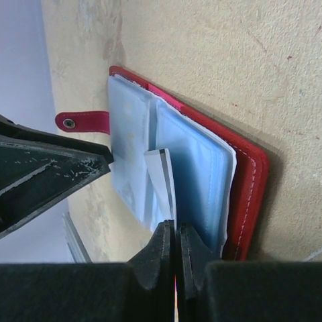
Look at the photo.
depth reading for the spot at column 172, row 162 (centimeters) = 15.1
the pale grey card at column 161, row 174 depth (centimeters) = 14.4
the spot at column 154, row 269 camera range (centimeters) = 8.2
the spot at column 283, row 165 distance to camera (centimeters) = 10.2
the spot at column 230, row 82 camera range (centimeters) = 11.7
